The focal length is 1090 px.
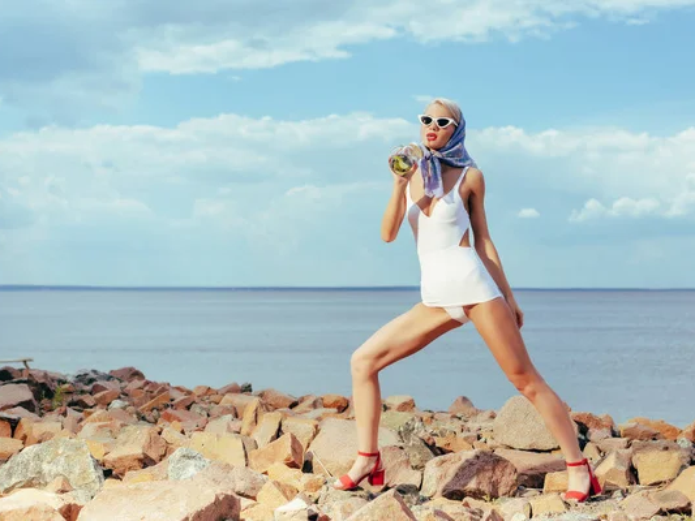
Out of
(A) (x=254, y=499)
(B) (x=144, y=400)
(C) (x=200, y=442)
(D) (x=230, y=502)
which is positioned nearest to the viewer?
(D) (x=230, y=502)

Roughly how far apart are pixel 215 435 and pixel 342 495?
66.2 inches

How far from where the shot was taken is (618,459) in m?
7.25

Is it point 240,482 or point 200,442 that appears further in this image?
point 200,442

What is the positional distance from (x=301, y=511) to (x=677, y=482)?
252 cm

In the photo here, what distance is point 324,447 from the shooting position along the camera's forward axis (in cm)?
770

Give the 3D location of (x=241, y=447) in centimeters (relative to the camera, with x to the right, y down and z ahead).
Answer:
(-73, 129, 753)

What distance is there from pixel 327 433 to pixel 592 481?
2.09 metres

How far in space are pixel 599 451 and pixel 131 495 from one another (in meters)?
4.14

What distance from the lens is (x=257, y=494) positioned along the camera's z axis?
6260 millimetres

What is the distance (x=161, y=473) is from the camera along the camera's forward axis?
7091 mm

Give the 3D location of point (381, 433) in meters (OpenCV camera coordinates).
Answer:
(0.25, 1.30, 8.19)

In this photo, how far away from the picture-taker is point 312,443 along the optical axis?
25.7 feet

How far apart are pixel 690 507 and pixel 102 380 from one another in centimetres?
1079

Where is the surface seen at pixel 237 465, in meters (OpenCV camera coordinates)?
(-0.69, 1.30, 6.93)

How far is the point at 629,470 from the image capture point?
7.21 meters

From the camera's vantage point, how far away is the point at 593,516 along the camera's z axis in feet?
18.4

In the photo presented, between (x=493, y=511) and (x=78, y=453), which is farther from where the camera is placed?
(x=78, y=453)

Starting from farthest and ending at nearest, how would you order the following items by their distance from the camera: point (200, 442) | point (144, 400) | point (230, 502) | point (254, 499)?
point (144, 400)
point (200, 442)
point (254, 499)
point (230, 502)

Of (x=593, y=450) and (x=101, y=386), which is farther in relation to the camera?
(x=101, y=386)

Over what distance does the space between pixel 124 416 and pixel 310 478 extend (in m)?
4.20

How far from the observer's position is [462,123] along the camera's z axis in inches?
241

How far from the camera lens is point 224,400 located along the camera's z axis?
1177 centimetres
